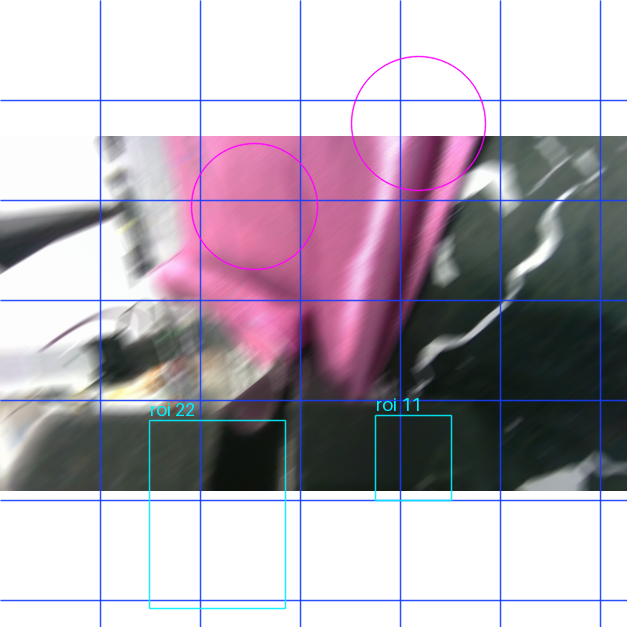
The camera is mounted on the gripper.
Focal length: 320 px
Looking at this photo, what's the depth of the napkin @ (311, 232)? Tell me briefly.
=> I'd estimate 11.9 centimeters.
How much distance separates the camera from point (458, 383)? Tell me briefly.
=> Estimated at 9.2 centimeters.
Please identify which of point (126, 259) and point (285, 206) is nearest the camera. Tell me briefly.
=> Point (285, 206) is nearer.
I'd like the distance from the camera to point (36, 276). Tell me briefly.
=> 66.4 centimeters.
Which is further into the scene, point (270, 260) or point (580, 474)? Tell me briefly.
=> point (270, 260)
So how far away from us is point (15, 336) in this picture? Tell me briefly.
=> About 71.4 centimeters from the camera.
